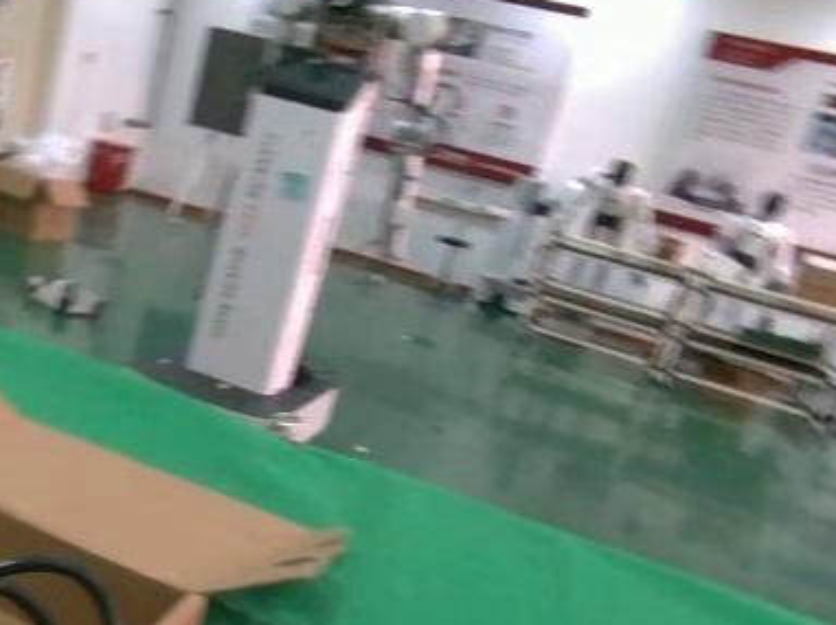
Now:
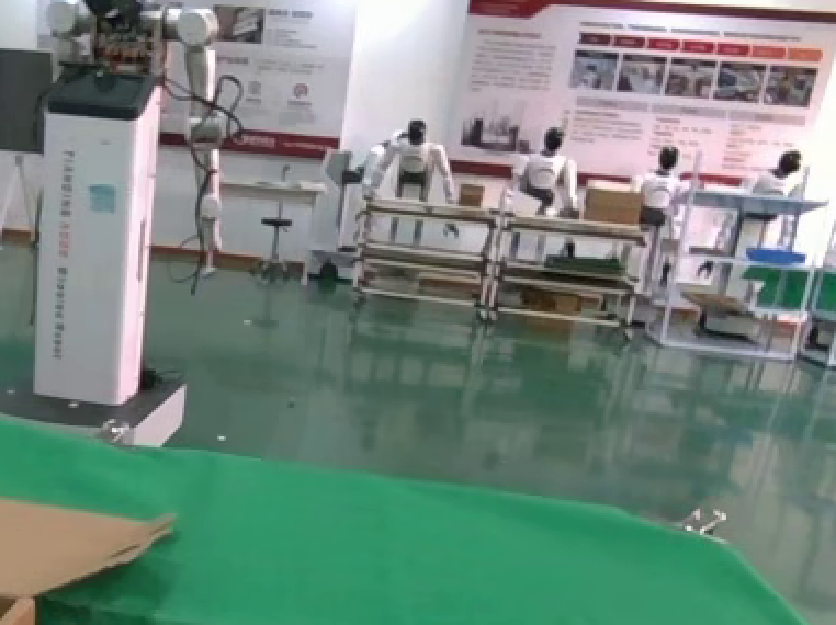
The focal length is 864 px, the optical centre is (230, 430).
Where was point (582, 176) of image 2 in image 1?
[796, 249]
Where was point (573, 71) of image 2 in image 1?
[812, 135]
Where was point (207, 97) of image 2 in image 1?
[418, 101]
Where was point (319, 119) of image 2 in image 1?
[519, 144]
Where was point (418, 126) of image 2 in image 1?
[625, 167]
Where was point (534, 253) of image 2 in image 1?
[726, 321]
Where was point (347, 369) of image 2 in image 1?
[498, 404]
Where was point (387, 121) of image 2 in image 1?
[590, 157]
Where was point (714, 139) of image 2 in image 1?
out of view
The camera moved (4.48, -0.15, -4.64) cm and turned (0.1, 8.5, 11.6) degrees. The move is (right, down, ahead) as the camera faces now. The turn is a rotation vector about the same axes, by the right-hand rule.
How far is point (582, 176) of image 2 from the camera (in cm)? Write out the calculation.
Match in image 1: (796, 249)
Lens distortion: small
Without the rotation = (796, 249) rotated by (-0.1, -8.5, -11.6) degrees = (586, 175)
Shift in x = 586 − 582 = 4 px, too small to triangulate
Depth by eye ≈ 607.2 cm
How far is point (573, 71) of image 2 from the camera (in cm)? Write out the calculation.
Match in image 1: (812, 135)
Lens distortion: too large to triangulate
Depth by eye ≈ 596.5 cm
